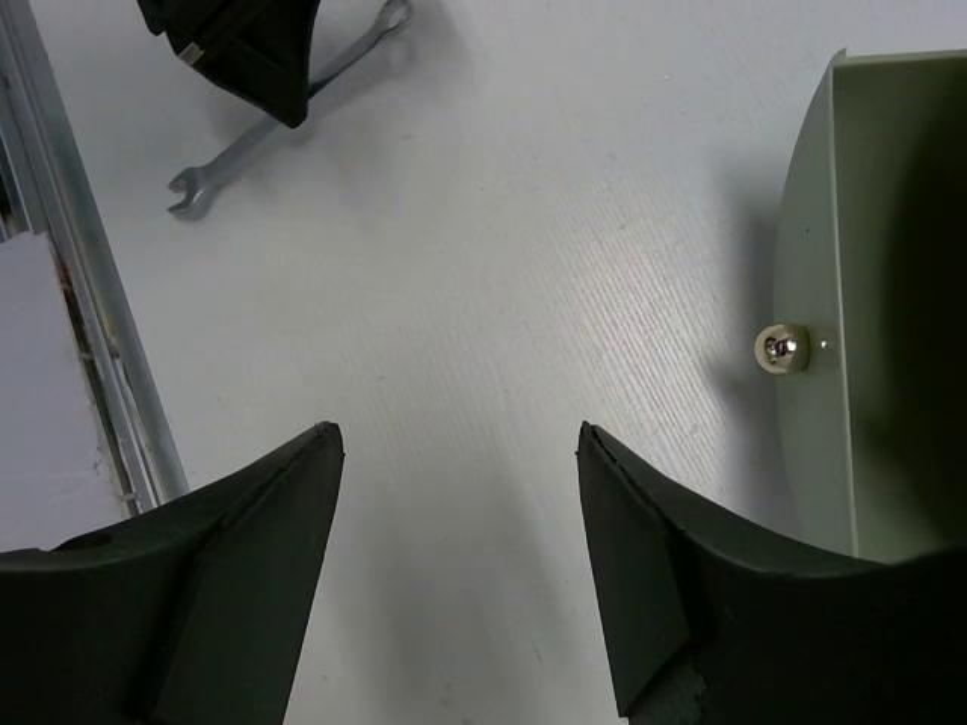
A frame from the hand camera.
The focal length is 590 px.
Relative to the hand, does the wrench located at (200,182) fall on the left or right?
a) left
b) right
a)
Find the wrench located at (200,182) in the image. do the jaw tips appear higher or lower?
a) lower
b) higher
a)
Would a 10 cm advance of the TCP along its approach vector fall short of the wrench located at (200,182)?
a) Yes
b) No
a)
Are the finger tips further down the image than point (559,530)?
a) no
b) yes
a)
